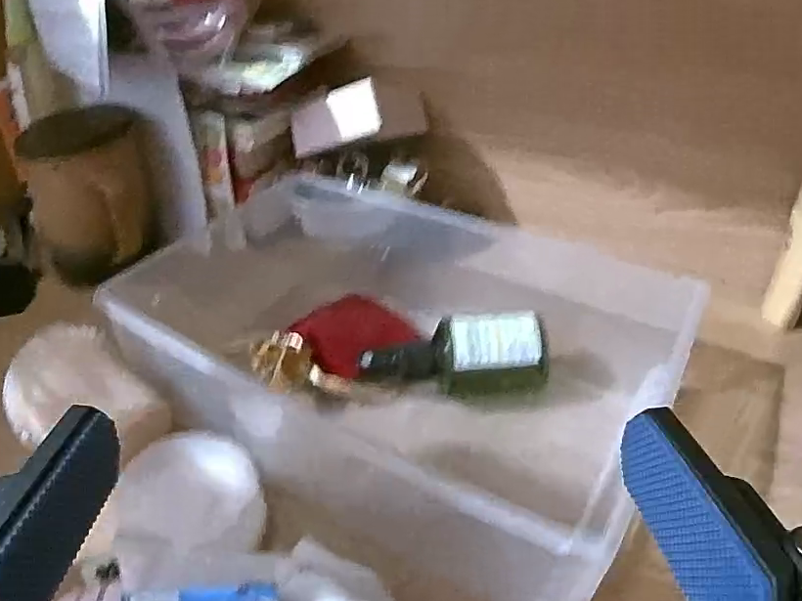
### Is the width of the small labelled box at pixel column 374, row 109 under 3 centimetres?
Nope.

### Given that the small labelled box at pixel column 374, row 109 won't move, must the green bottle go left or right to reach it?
Left.

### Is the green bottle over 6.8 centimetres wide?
Nope.

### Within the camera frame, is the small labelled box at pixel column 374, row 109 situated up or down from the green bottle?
Up.

